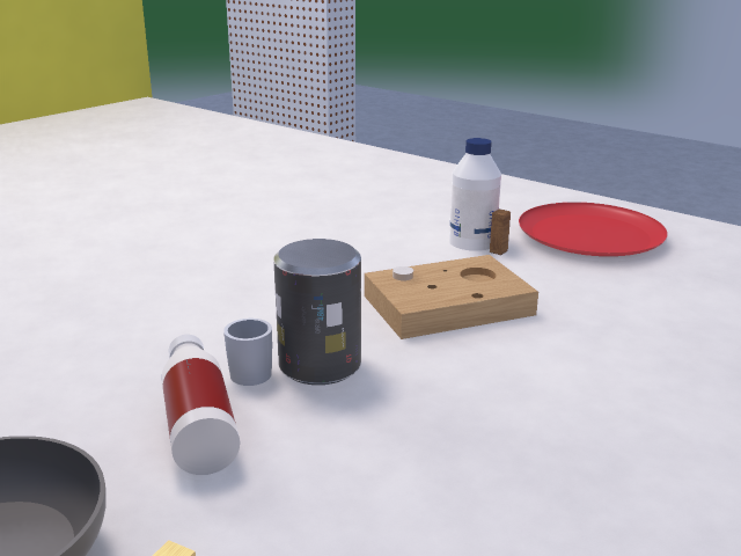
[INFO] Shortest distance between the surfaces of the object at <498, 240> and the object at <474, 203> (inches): 0.2
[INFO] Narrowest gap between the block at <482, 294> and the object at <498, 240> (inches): 2.6
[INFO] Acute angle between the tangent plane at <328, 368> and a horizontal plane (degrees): 90
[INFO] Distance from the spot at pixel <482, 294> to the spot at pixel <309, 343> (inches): 8.2
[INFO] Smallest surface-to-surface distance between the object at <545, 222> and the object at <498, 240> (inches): 1.3
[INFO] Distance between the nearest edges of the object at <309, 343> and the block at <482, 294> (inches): 2.1
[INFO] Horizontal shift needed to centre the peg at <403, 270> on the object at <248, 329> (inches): 8.2
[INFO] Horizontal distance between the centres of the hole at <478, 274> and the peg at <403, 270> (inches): 3.1
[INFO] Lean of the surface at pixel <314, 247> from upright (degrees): 90
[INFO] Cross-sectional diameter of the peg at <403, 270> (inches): 0.9
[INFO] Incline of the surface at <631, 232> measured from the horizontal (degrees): 0
